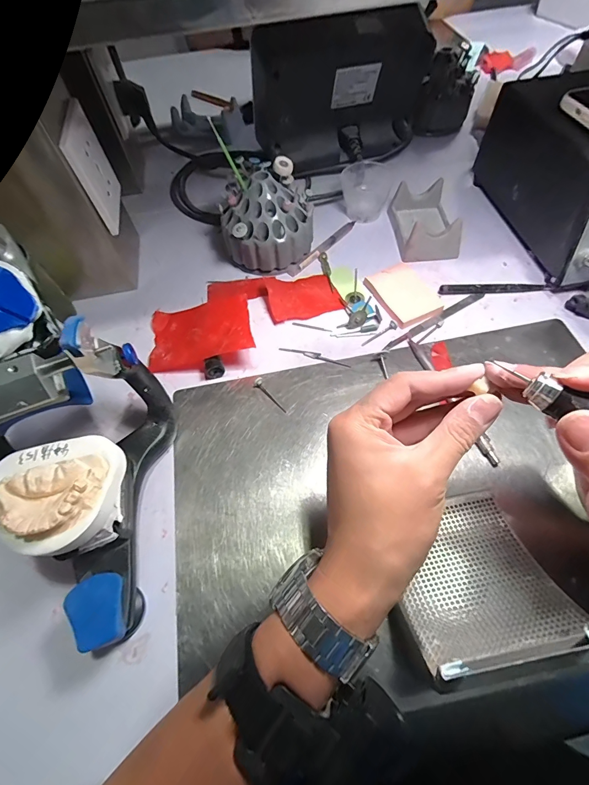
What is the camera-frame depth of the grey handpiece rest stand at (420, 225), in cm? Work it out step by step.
Opposite edges: (439, 178), (439, 260)
Physical span parallel to the image plane: about 9.7 cm
Span in pixels = 260 - 178 = 82 px
Focal length: about 360 px
Depth = focal length * physical span / span in pixels = 360 * 9.7 / 82 = 42.6 cm
